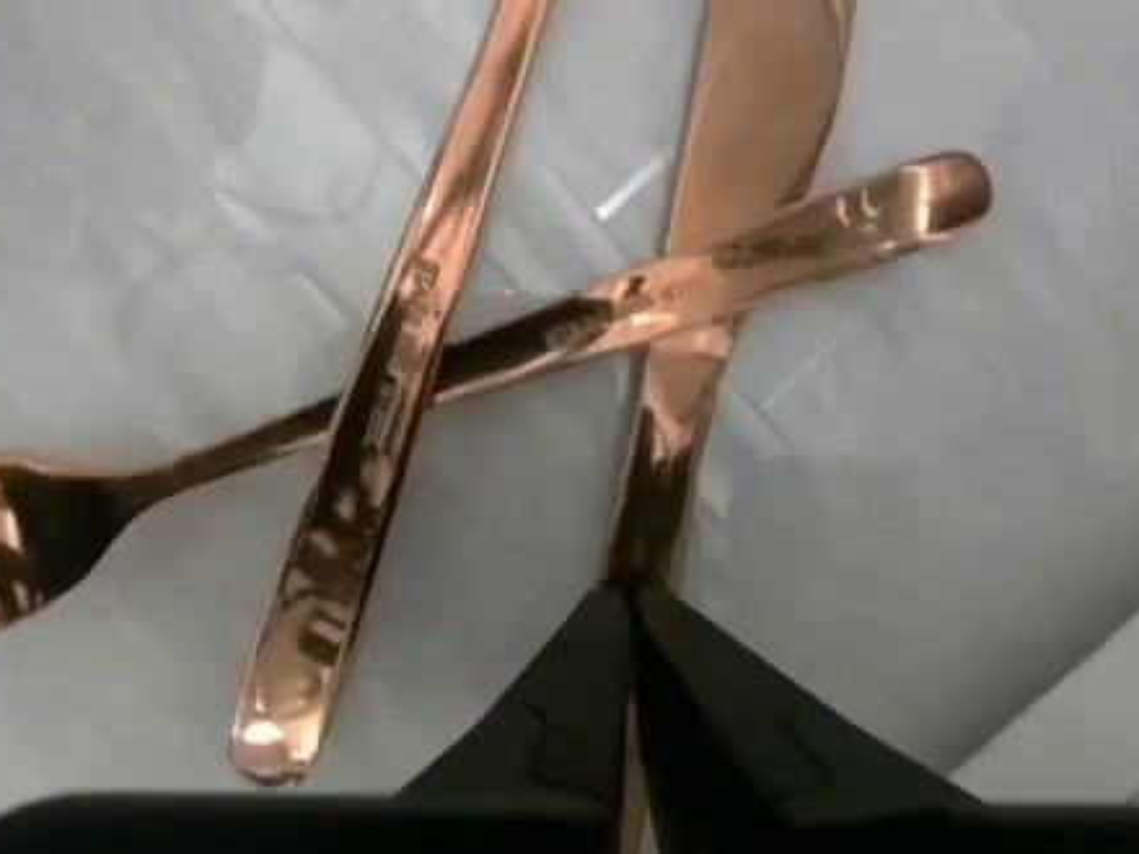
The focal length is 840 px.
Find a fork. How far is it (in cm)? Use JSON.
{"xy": [6, 529], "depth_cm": 10.7}
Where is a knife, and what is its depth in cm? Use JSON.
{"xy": [679, 394], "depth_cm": 11.6}
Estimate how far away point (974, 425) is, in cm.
12.6
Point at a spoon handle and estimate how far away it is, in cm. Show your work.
Position in the image: (397, 350)
Endpoints: (354, 376), (431, 400)
Apparent size = √((431 - 354)² + (400 - 376)²) = 81 px
Actual size ≈ 1.0 cm
Depth = focal length × actual size / apparent size = 840 × 1.0 / 81 = 10.4 cm
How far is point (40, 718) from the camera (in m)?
0.12
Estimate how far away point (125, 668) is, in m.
0.12
